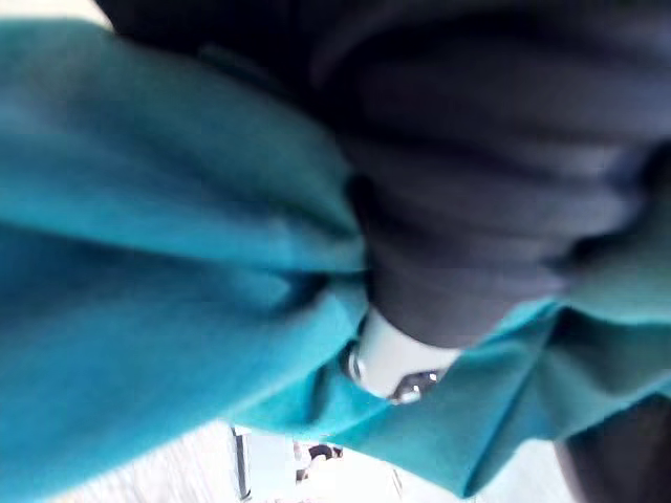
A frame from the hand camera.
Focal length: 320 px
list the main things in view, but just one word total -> Cloth
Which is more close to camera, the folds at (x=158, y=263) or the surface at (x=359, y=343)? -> The folds at (x=158, y=263)
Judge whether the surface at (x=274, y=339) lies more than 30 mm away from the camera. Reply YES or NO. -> YES
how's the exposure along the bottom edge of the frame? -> It's overexposed, with the bright areas mostly washed out to white.
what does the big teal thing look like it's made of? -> It looks like soft fabric.
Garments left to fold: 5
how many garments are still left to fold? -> There are 5 garments left to fold.
